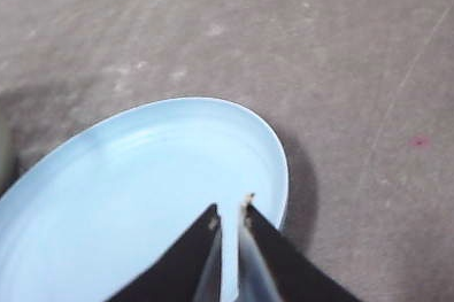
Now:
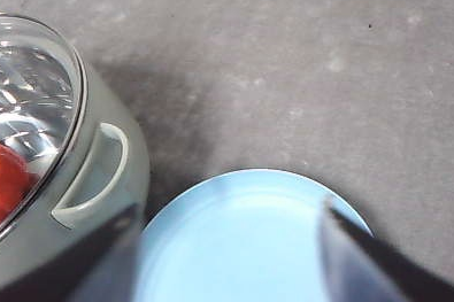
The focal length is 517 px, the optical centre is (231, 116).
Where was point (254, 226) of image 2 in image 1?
[135, 171]
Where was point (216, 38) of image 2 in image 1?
[98, 49]
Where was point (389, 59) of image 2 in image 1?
[266, 11]
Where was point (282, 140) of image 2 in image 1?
[166, 98]
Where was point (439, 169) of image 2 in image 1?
[328, 66]
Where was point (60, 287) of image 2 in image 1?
on the gripper
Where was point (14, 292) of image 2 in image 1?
on the gripper
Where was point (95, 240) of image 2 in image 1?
on the gripper
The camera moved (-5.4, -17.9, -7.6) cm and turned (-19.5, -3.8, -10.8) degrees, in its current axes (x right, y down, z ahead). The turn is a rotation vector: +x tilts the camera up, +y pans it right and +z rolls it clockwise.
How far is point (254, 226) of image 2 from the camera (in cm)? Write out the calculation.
In image 1: (135, 171)
Lens distortion: small
Corrected for the turn = (135, 171) rotated by (19.5, 3.8, 10.8) degrees = (176, -22)
Disparity in y = -22 - 226 = -248 px
Pixels from centre = -22 - 116 = -138 px
Depth = (focal length * move down - pixels from centre * move ahead) / disparity = (517 * (-17.9) - (-138) * (-7.6)) / (-248) = (-9254.3 - 1048.8) / (-248) = -10303.1 / (-248) = 41.5 cm
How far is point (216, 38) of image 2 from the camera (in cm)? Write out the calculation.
In image 1: (98, 49)
Lens distortion: small
Corrected for the turn = (98, 49) rotated by (19.5, 3.8, 10.8) degrees = (155, -167)
Disparity in y = -167 - 38 = -205 px
Pixels from centre = -167 - 116 = -283 px
Depth = (focal length * move down - pixels from centre * move ahead) / disparity = (517 * (-17.9) - (-283) * (-7.6)) / (-205) = (-9254.3 - 2150.8) / (-205) = -11405.1 / (-205) = 55.6 cm
